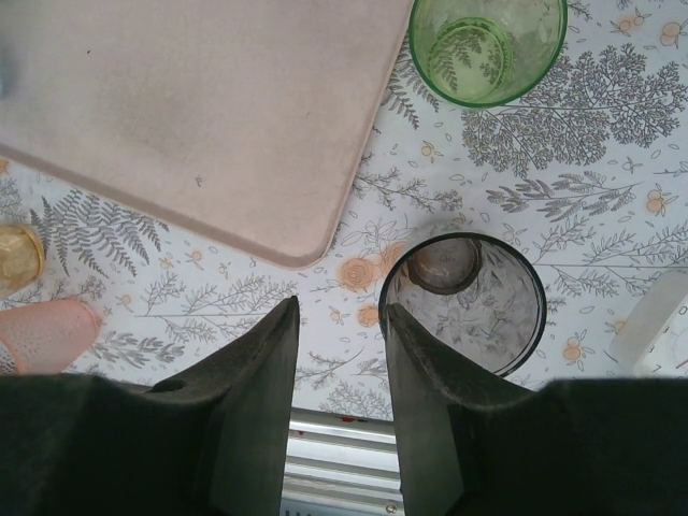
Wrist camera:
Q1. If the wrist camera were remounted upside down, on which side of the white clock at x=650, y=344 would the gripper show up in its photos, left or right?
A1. right

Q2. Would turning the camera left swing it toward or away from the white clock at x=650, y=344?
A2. away from

